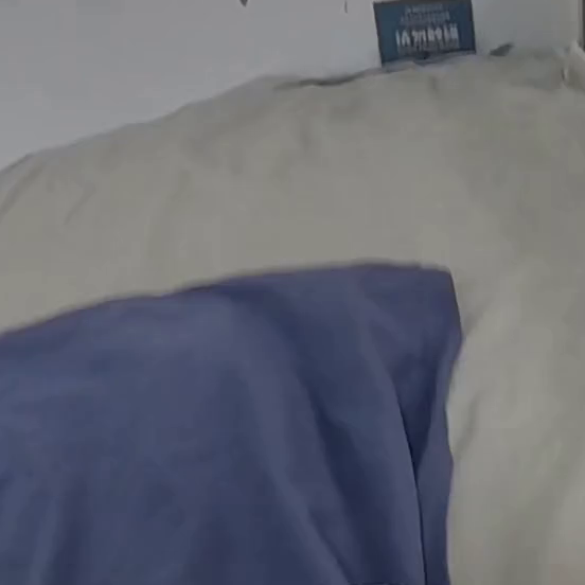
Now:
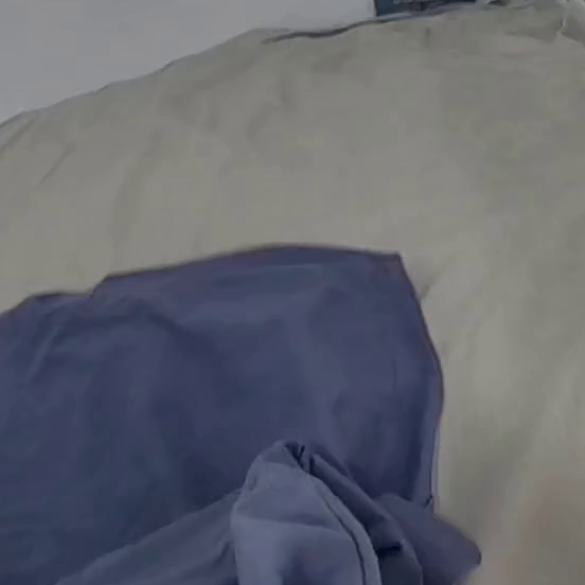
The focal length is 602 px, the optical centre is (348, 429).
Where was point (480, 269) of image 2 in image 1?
[511, 314]
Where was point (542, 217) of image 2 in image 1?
[563, 265]
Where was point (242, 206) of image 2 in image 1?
[274, 251]
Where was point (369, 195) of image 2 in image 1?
[398, 243]
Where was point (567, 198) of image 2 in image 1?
out of view
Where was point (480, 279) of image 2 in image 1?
[512, 323]
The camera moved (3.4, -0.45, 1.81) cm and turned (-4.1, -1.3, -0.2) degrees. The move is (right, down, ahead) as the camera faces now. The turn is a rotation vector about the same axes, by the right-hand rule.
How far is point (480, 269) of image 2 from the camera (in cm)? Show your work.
In image 1: (511, 314)
Lens distortion: too large to triangulate
Estimated depth ≈ 34.3 cm
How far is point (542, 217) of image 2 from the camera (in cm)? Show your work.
In image 1: (563, 265)
Lens distortion: too large to triangulate
Estimated depth ≈ 36.5 cm
